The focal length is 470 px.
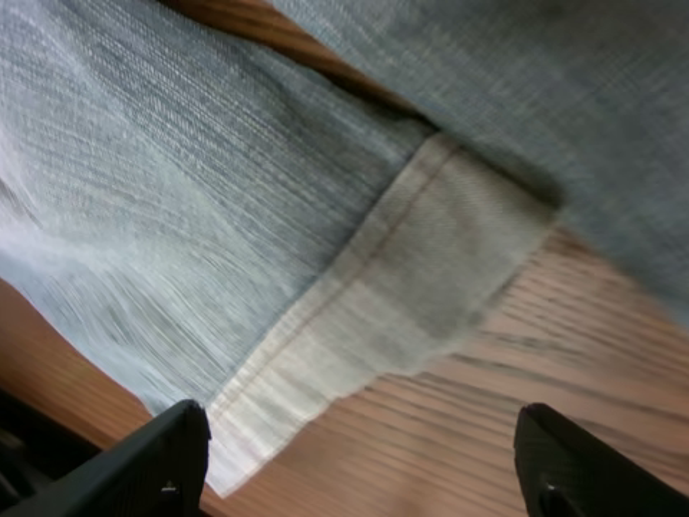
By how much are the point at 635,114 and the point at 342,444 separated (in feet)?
0.50

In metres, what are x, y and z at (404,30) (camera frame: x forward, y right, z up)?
(0.108, 0.014, 0.053)

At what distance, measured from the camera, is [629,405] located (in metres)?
0.12

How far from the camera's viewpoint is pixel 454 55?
106 mm

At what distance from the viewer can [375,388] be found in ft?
0.54

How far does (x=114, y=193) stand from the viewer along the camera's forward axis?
167 millimetres

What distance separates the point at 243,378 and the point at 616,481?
0.15 m

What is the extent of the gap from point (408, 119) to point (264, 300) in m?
0.08

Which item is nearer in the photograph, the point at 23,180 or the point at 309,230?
the point at 309,230

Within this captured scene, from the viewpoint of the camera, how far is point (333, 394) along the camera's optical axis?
0.565 ft

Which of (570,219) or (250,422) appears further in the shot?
(250,422)

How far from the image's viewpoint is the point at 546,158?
10.7 cm

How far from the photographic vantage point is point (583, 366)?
0.13m

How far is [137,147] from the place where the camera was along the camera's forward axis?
0.15m

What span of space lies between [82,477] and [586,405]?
0.410 feet

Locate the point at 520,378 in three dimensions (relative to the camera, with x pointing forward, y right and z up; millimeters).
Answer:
(136, 52, -35)

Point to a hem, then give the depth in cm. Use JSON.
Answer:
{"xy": [379, 310], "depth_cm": 14.6}
